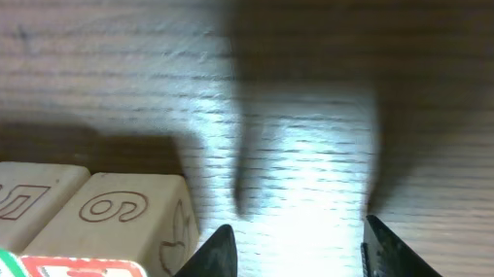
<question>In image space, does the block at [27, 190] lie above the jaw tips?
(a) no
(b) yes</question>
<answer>(b) yes</answer>
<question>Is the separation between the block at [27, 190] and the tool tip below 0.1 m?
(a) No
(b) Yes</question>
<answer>(b) Yes</answer>
